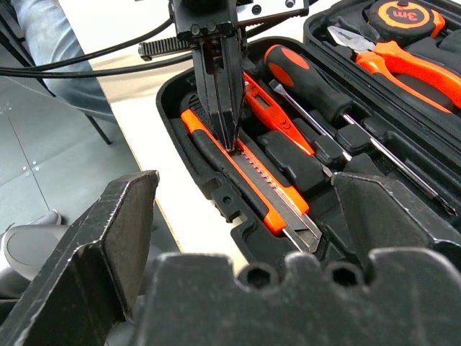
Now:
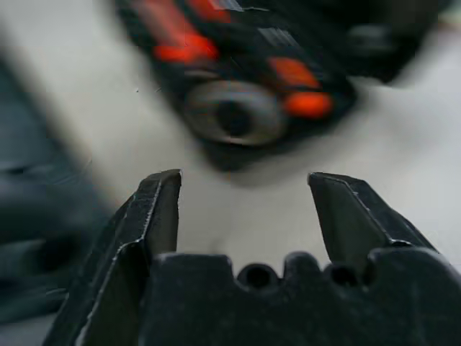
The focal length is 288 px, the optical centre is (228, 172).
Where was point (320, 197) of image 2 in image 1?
on the gripper
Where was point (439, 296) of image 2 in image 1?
on the gripper
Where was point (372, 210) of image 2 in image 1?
on the gripper
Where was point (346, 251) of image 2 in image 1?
on the gripper
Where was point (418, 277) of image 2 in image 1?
on the gripper
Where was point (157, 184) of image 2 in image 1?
on the gripper
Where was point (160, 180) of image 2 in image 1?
on the gripper
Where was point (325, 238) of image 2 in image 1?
on the gripper
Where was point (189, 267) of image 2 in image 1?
on the gripper
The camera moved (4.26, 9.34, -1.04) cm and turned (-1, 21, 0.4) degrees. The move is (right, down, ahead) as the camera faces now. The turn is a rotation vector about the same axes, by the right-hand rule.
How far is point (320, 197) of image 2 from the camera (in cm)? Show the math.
In image 1: it moves with the camera, so can't triangulate
Estimated depth ≈ 9.8 cm
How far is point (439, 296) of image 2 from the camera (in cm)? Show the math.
In image 1: it moves with the camera, so can't triangulate
Estimated depth ≈ 5.5 cm
